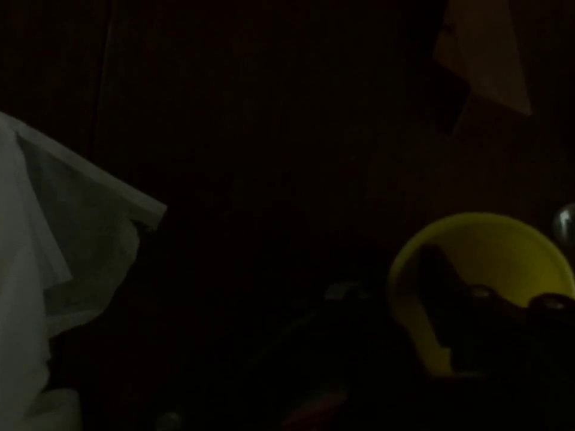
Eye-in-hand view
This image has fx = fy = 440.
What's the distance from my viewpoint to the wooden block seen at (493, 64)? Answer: 0.141m
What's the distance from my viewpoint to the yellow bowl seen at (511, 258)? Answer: 0.154m
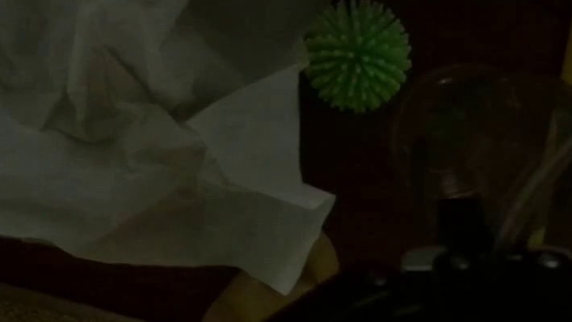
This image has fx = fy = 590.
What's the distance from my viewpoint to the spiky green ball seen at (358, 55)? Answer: 0.197m
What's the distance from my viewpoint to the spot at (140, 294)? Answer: 0.248m
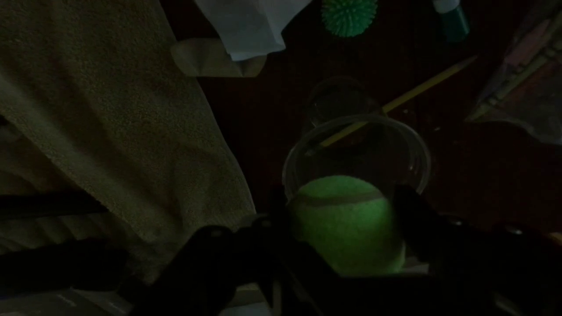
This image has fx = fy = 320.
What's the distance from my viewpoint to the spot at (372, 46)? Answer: 0.260m
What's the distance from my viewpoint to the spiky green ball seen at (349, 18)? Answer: 0.221m
